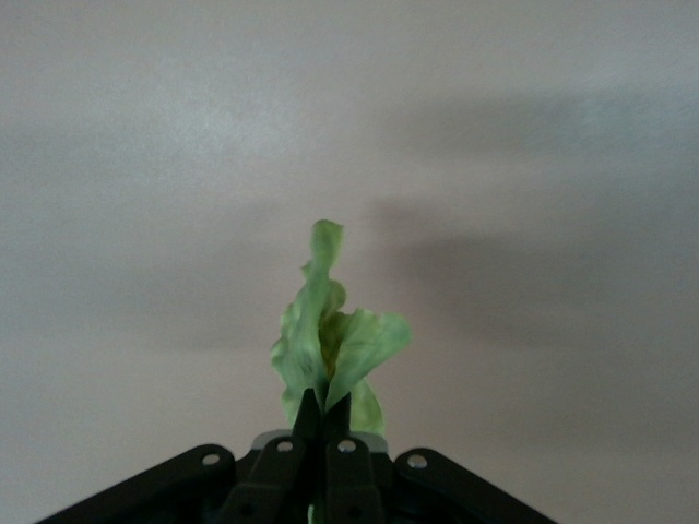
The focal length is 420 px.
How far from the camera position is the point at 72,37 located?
25.9 centimetres

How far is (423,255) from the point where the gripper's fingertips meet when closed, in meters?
0.15

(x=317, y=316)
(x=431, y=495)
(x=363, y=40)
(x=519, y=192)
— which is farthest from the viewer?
(x=519, y=192)

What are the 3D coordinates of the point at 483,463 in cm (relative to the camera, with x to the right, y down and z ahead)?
(10.5, 15.8, 33.8)

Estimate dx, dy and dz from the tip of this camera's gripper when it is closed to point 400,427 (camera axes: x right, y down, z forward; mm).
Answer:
(48, 64, 167)

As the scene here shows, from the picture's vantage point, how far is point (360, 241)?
0.29 meters

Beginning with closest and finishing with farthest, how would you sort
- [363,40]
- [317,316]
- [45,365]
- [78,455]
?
1. [317,316]
2. [363,40]
3. [45,365]
4. [78,455]

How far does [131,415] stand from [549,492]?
0.35 meters

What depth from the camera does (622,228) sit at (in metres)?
0.28

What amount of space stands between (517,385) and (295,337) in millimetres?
225

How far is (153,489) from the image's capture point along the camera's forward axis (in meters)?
0.10

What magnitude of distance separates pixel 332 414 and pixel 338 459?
3.2cm

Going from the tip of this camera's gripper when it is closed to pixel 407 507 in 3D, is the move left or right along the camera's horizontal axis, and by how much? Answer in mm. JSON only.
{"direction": "right", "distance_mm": 24}

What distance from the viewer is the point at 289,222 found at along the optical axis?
0.29m

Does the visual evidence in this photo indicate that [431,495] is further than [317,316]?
No

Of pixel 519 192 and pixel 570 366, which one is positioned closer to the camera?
pixel 519 192

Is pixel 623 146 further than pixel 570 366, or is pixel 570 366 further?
pixel 570 366

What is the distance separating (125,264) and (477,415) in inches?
11.25

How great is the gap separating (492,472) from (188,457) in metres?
0.30

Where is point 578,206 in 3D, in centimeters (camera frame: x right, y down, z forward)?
(14.6, -3.9, 27.3)

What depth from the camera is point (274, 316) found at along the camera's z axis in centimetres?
30.9

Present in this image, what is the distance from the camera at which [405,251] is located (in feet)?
0.95

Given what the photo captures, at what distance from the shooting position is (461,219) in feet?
0.92

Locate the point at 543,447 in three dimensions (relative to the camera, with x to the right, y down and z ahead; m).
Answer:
(0.150, 0.142, 0.330)

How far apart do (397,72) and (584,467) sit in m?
0.33

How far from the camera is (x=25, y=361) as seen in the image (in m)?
0.33

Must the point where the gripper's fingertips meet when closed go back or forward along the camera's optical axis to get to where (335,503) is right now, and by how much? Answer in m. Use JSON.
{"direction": "back", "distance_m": 0.077}
